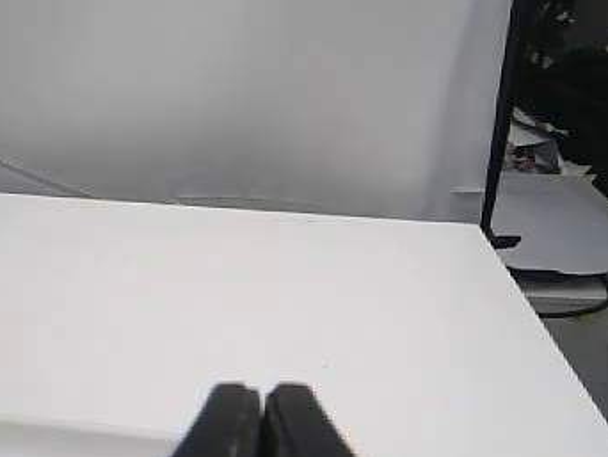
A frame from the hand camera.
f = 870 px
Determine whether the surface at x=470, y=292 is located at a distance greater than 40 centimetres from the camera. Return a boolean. true
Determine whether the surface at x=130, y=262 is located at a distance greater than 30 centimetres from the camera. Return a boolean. true
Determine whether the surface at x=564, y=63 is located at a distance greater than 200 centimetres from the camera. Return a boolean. true
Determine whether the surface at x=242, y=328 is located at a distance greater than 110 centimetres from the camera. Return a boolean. false
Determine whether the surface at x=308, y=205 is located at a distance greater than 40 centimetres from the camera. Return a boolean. true
